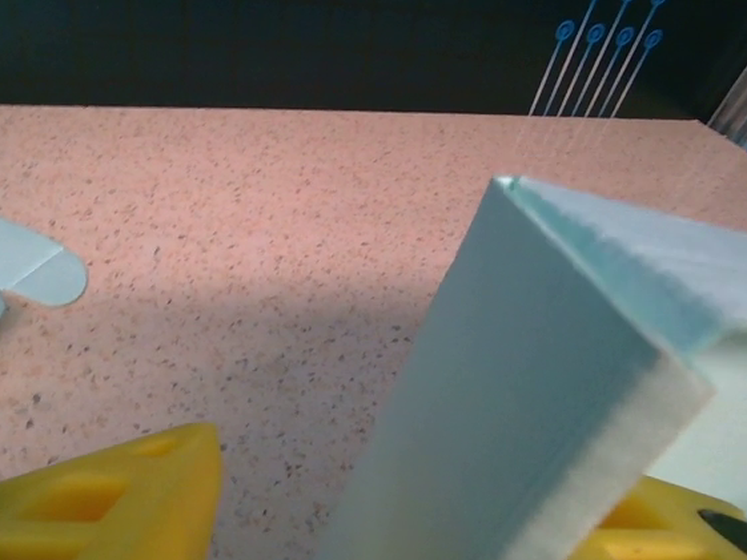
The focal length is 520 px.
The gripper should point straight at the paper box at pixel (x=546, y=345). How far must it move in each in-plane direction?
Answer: Right 2.1 centimetres, up 4.1 centimetres
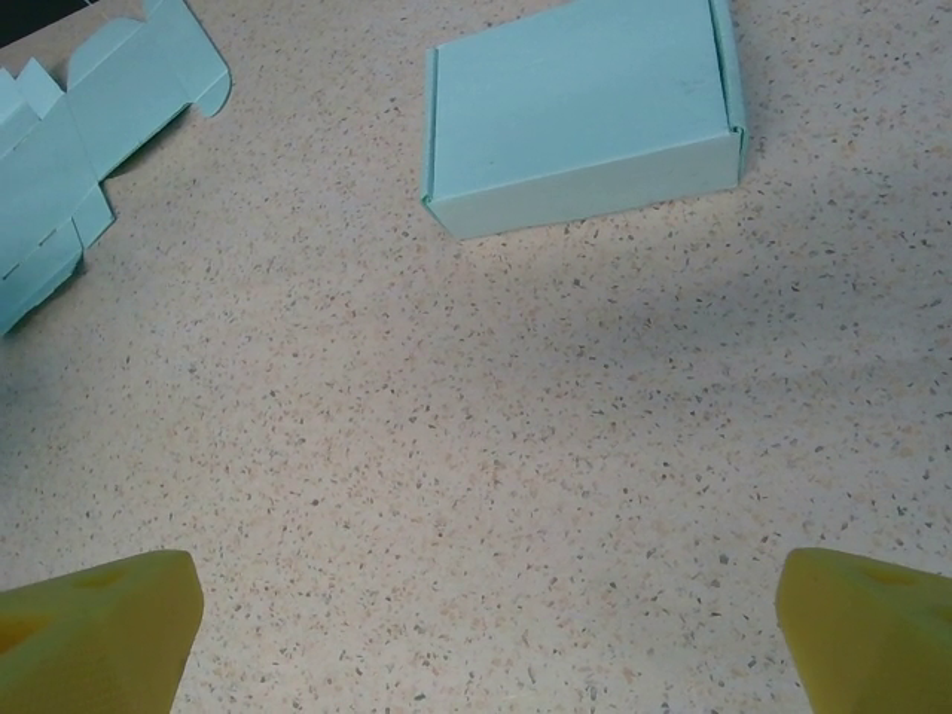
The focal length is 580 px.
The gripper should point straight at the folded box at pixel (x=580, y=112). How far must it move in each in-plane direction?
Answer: Right 4.6 centimetres, up 5.7 centimetres
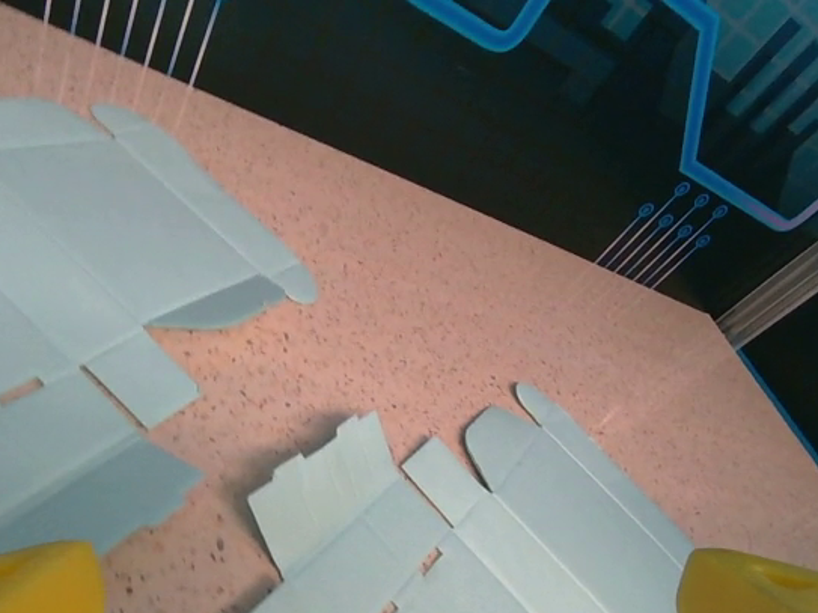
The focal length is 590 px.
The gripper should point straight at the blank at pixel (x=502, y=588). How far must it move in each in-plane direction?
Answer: Right 6.2 centimetres, down 18.3 centimetres
